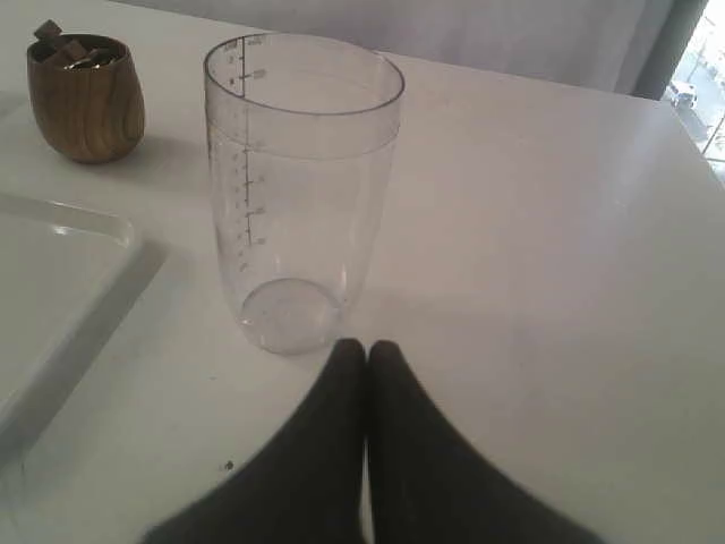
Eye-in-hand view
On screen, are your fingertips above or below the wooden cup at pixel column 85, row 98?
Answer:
In the image, the fingertips are below the wooden cup at pixel column 85, row 98.
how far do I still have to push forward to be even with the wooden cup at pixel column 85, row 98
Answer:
For the fingertips to be even with the wooden cup at pixel column 85, row 98, the arm must advance 300 millimetres.
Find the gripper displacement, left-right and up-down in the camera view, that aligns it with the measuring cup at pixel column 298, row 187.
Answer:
To point right at the measuring cup at pixel column 298, row 187, I need to shift 26 millimetres left and 16 millimetres up.
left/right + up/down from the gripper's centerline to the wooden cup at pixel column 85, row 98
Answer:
For a straight-on approach to the wooden cup at pixel column 85, row 98, shift the end effector 187 millimetres left and 35 millimetres up.
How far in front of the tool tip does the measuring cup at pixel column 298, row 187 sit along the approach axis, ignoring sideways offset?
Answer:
To be level with the measuring cup at pixel column 298, row 187, the gripper must still advance 126 millimetres.
